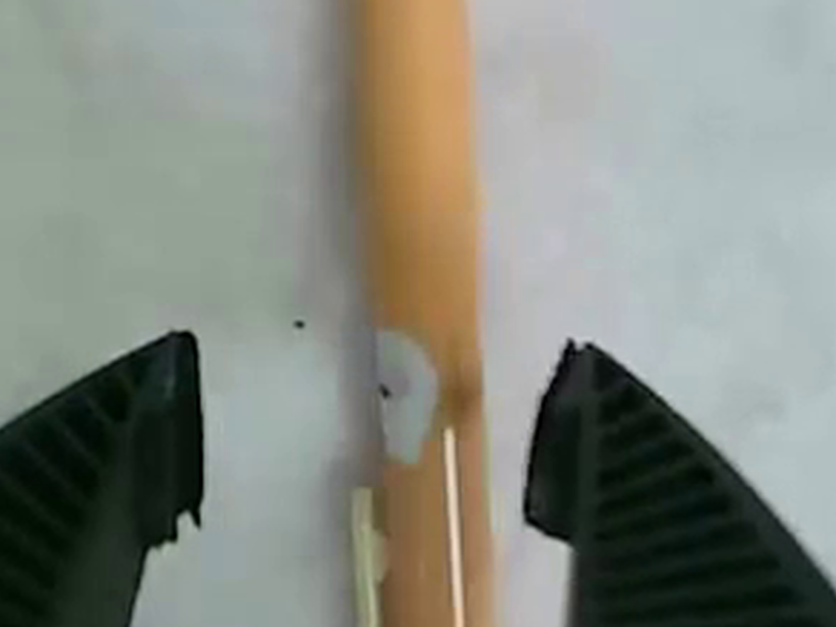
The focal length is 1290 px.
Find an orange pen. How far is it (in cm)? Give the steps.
Pixel: (422, 531)
Edges: (365, 242), (476, 237)
Span in pixels = √((476 − 365)² + (242 − 237)²) = 111 px
Actual span ≈ 1.3 cm
Depth = focal length × actual span ÷ span in pixels = 1290 × 1.3 ÷ 111 = 15.1 cm
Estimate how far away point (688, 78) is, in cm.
14.5
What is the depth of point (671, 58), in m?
0.145
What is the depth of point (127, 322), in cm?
14.8
